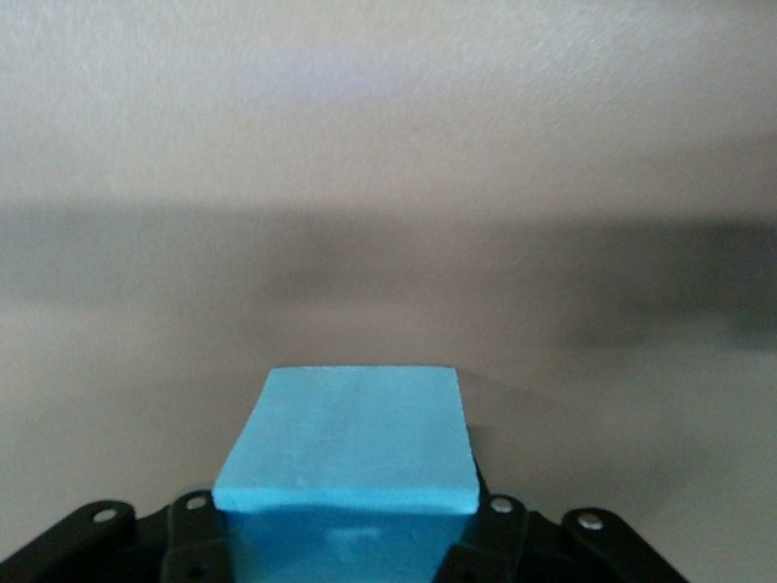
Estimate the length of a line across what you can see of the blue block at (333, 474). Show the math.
Real size ≈ 5.9 cm
Endpoints: (220, 474), (475, 474)
Size in the image = 475 - 220 = 255 px
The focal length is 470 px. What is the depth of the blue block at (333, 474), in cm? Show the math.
Distance = focal length × real size / size in the image = 470 × 5.9 / 255 = 10.9 cm
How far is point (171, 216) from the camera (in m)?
0.138
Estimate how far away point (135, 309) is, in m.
0.147
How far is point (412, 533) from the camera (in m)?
0.106
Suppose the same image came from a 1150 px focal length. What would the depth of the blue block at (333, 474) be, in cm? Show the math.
Distance = focal length × real size / size in the image = 1150 × 5.9 / 255 = 26.6 cm
